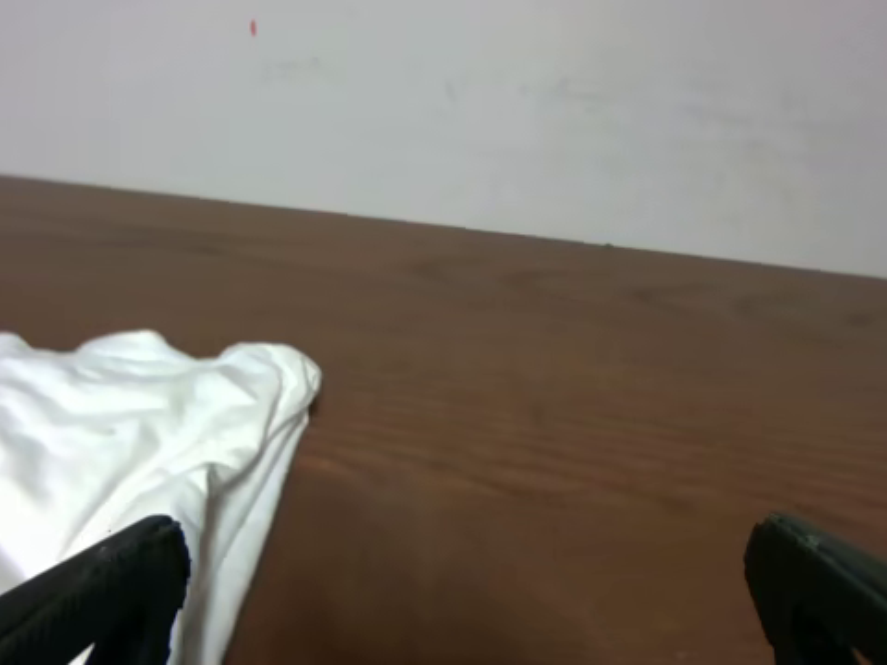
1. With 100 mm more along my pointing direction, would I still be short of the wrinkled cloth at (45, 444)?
yes
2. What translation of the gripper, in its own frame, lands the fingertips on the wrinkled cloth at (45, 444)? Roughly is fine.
left 19 cm, down 9 cm and forward 14 cm
